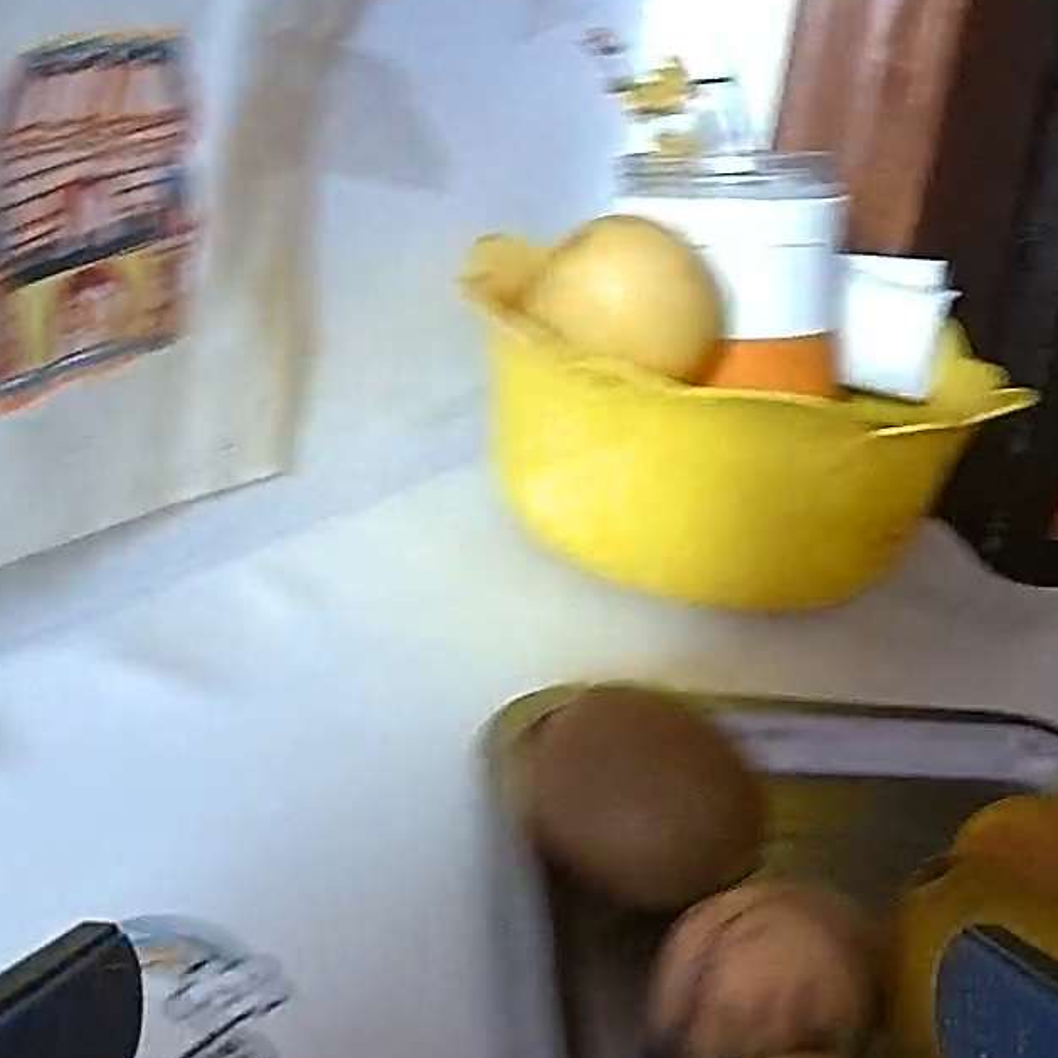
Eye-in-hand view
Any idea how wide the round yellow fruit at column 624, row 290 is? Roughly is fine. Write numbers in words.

Six centimetres.

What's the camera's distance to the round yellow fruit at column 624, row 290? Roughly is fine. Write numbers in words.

Thirty-seven centimetres.

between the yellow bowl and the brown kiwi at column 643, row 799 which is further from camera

The yellow bowl.

